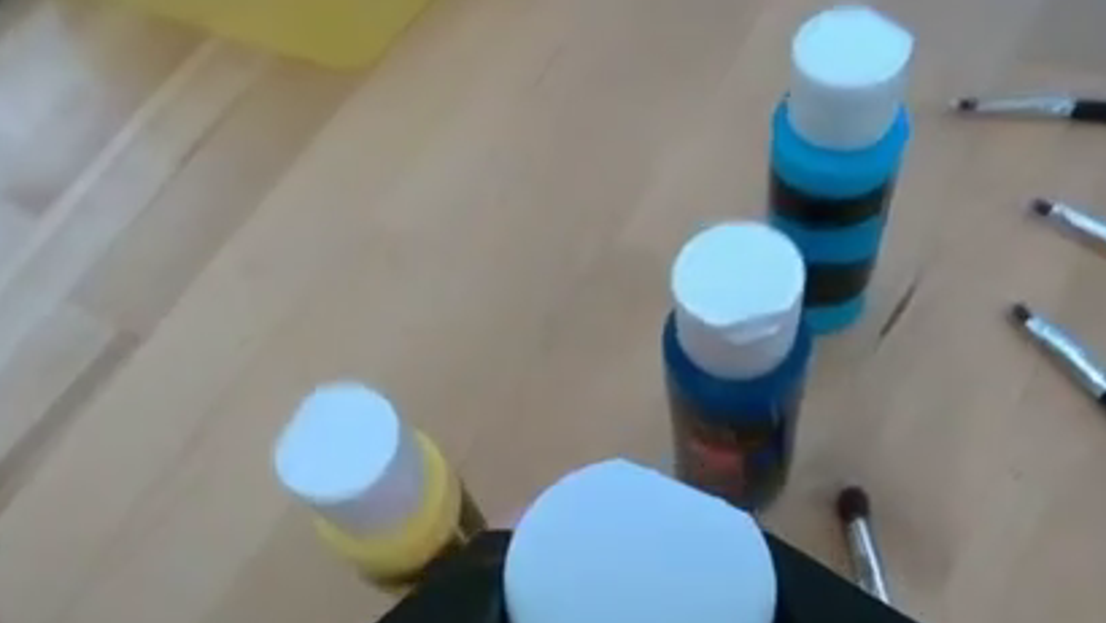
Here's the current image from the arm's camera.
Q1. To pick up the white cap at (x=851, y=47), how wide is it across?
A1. Approximately 1.0 in

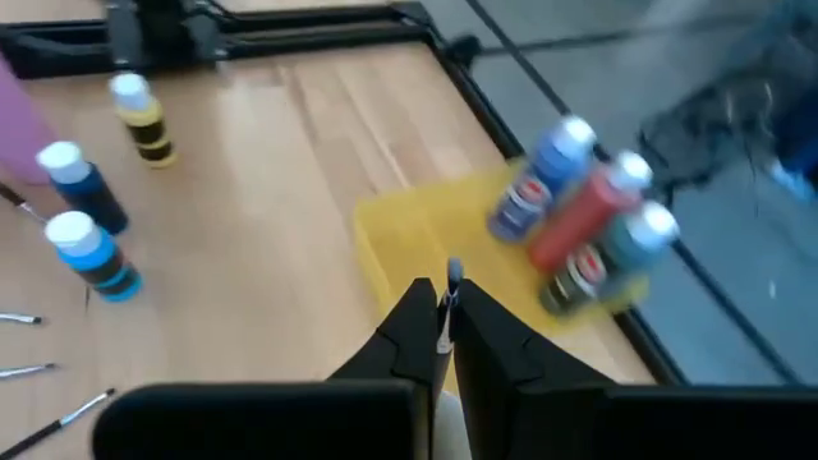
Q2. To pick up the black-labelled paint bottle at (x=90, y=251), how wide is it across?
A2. Approximately 1.4 in

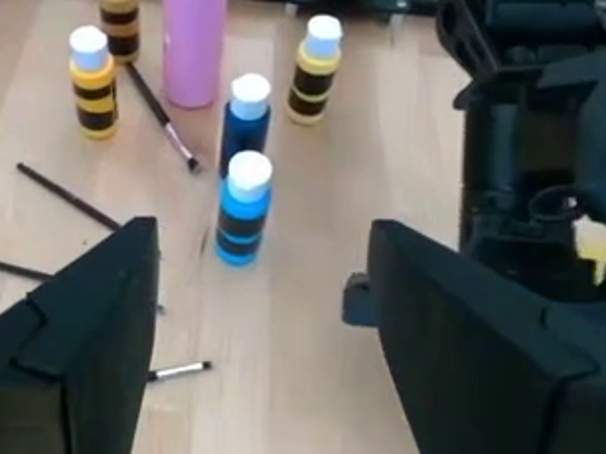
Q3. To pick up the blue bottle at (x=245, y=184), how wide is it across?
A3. Approximately 1.3 in

